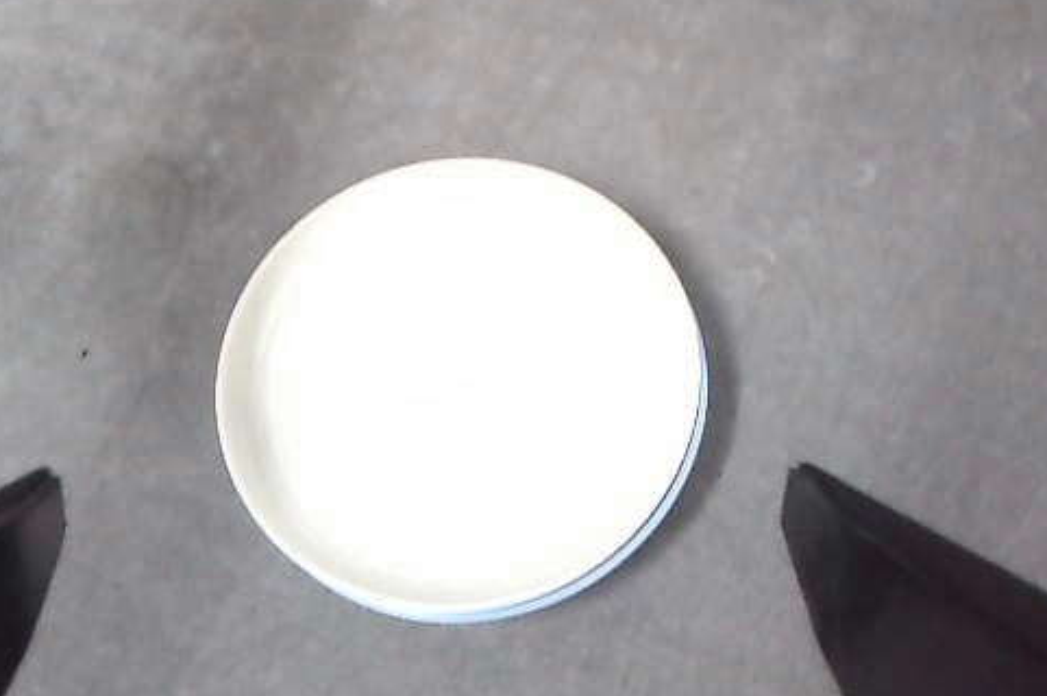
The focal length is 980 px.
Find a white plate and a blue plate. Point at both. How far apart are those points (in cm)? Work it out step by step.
White plate: pixel (460, 388), depth: about 43.3 cm
Blue plate: pixel (691, 438), depth: about 38.5 cm
Offset in the image plane: about 8.9 cm
Depth offset = 43.3 - 38.5 = 4.8 cm
Straight-line distance = sqrt(offset in the image plane^2 + depth offset^2) = sqrt(8.9^2 + 4.8^2) = 10.1 cm
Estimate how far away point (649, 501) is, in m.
0.377
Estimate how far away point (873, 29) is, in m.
0.491
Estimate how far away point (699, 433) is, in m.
0.386
